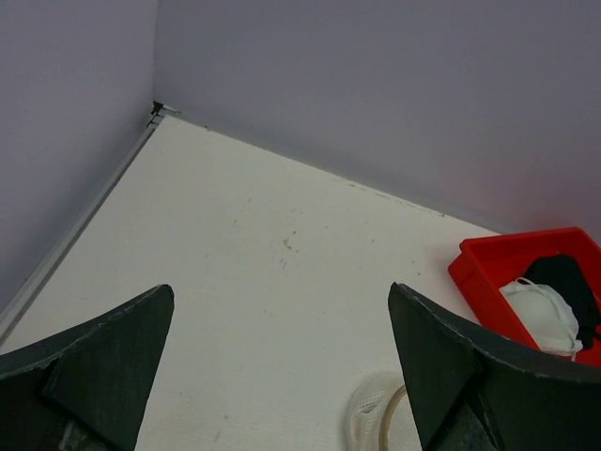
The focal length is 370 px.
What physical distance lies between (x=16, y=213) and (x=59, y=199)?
8.7 cm

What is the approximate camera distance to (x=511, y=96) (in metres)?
0.684

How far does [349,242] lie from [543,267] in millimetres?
424

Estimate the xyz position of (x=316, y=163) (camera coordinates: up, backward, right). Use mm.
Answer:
(145, -827, 23)

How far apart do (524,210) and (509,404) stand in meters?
0.950

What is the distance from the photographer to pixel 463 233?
840 mm

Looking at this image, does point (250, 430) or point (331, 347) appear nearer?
point (250, 430)

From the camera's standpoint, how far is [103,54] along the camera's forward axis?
510 millimetres

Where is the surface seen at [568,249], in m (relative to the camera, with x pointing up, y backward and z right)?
(-0.052, -0.899, 0.651)

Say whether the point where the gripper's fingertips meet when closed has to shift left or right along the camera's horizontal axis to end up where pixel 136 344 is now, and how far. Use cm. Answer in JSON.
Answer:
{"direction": "left", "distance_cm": 4.4}

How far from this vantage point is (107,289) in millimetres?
485

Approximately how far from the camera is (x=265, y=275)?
1.916 ft

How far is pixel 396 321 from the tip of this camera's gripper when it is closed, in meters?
0.045

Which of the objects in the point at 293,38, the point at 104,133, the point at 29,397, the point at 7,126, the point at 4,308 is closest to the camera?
the point at 29,397

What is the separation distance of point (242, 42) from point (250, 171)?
0.236m

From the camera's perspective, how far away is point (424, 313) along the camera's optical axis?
0.110 m

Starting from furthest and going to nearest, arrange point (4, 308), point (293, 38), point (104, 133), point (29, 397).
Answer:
point (293, 38), point (104, 133), point (4, 308), point (29, 397)

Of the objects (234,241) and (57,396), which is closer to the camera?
(57,396)

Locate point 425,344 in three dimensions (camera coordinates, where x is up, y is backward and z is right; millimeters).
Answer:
(-35, -109, 36)

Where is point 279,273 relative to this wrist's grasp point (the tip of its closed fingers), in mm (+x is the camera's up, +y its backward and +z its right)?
(-49, -448, -36)

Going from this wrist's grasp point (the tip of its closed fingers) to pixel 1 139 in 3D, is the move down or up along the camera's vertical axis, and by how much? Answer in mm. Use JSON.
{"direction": "up", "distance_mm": 115}

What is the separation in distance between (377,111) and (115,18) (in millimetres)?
473

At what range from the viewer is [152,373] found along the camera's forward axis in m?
0.126

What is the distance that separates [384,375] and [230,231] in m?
0.333

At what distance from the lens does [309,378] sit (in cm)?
50.2

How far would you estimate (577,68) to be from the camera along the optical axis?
0.637m

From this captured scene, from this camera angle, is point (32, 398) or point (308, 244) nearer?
point (32, 398)
